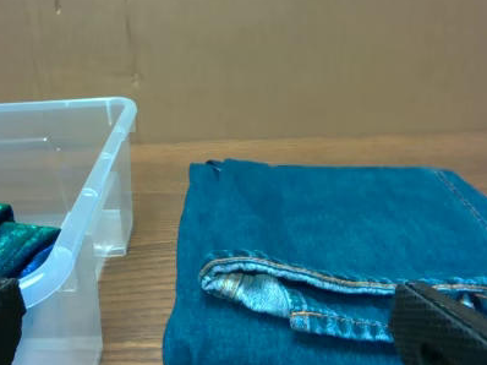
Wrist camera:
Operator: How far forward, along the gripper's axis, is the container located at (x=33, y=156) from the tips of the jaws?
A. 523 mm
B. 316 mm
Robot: B.
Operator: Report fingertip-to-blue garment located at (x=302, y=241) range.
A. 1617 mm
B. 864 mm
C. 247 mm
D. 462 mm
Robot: C.
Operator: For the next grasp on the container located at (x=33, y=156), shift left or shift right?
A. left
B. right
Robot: A.
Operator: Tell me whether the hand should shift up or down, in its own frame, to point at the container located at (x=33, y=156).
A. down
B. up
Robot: A.
